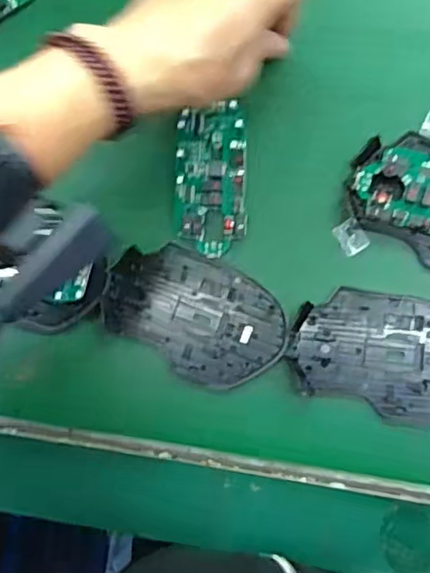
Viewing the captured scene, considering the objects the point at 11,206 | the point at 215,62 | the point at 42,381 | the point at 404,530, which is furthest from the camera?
the point at 42,381

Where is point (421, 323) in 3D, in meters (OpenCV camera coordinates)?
(0.125, 0.023, 0.354)

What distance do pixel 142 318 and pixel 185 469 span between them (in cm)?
9.8

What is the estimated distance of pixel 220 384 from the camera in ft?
1.19

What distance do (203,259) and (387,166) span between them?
124mm

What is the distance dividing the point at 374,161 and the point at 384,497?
20.5 centimetres

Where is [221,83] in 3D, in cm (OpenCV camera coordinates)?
(0.4, -10.7, 31.4)

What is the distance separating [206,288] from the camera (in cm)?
37.0

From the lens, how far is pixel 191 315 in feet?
1.21

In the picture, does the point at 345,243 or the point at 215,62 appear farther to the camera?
the point at 345,243

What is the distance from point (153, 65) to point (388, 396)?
0.751ft

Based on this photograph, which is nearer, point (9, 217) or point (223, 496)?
point (9, 217)

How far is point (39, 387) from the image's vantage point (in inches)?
16.41

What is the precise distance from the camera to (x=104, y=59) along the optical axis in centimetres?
27.4

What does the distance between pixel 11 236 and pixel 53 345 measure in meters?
0.16

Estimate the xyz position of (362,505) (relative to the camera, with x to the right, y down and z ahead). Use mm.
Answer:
(88, 131, 345)

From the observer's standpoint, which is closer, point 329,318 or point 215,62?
point 215,62

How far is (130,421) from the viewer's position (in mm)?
447

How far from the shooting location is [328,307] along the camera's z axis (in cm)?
36.1

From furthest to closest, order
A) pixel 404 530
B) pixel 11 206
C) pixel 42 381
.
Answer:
pixel 42 381
pixel 404 530
pixel 11 206

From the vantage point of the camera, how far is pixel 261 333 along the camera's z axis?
0.36 m

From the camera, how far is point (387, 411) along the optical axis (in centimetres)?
35.1

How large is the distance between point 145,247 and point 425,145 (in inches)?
7.29
